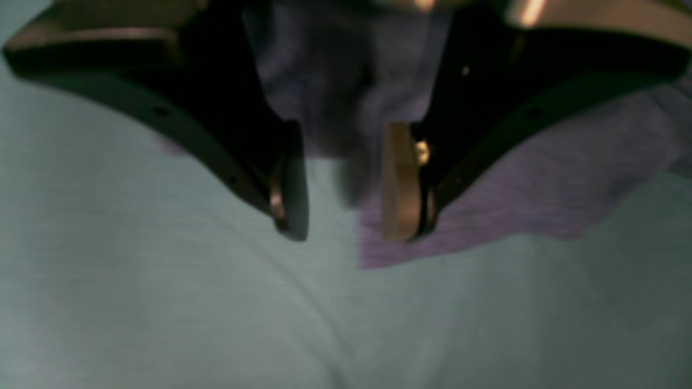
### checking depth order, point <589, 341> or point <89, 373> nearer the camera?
point <89, 373>

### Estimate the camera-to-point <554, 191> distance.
185 mm

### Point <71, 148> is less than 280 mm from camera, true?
yes

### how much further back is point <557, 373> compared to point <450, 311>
31 mm

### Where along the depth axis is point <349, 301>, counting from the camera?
156 mm

